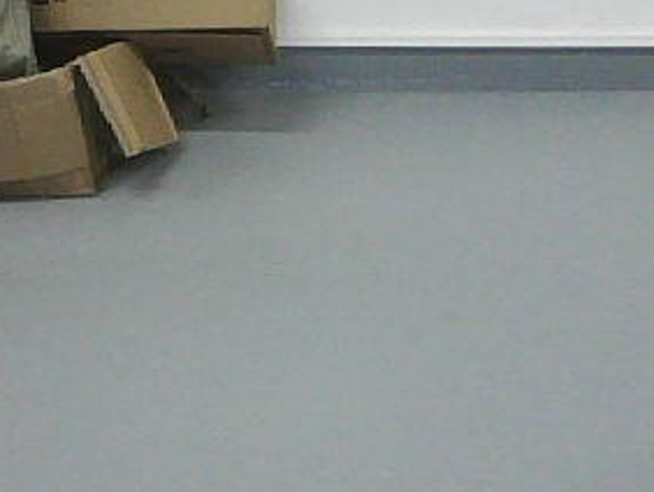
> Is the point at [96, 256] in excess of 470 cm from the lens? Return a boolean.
false
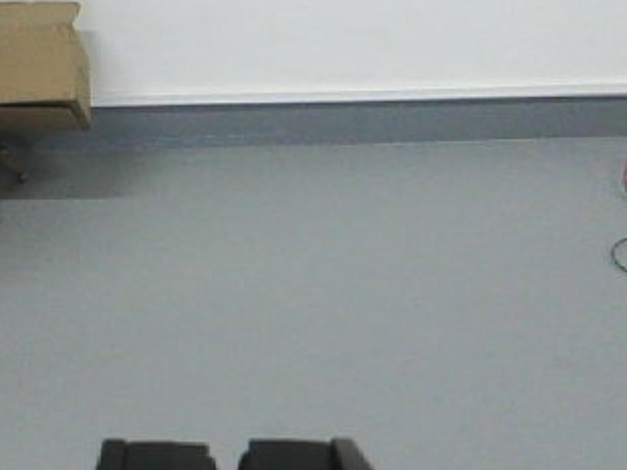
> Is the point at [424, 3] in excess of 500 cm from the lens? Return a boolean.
false
